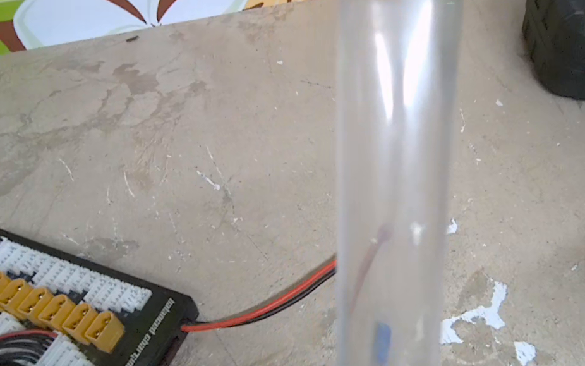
Query: Of the two, the surface at <76, 83> and the balance charging board located at <47, 318>, which one is farther back?
Result: the surface at <76, 83>
Query: Depth to the surface at <550, 354>, please. Roughly is fine. Don't use digits.
Result: twenty-three centimetres
Query: From where this photo was taken, how far away is the surface at <482, 66>? Roughly is fine. Don't use digits.
Result: forty-two centimetres
Query: At what distance from the camera does the surface at <518, 224> appear? Roughly is fine. Don't use digits.
Result: twenty-nine centimetres
Query: In this picture, how far from the camera is the surface at <303, 69>? Roughly is fine. Don't use digits.
Result: forty-three centimetres
Query: Say the depth of the surface at <85, 267>. Roughly is fine. Don't use digits.
Result: twenty-eight centimetres
